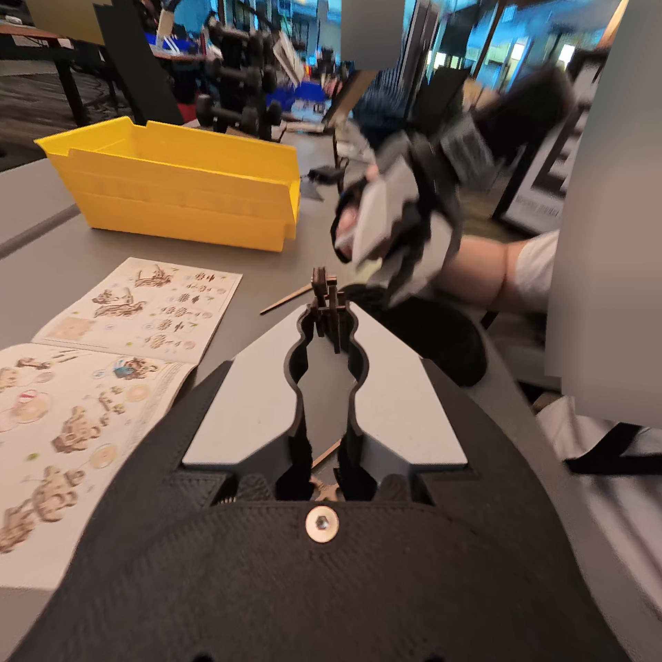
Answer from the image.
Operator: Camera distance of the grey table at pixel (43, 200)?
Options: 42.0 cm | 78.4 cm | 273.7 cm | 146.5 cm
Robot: 42.0 cm
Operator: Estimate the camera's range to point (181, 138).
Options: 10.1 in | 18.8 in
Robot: 18.8 in
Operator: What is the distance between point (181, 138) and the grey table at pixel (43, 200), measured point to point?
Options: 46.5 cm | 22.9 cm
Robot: 22.9 cm
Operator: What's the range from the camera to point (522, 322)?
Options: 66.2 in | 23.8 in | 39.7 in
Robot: 66.2 in
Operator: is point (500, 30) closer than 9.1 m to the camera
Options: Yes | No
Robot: Yes
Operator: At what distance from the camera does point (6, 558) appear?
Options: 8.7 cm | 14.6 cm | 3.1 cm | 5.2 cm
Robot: 14.6 cm
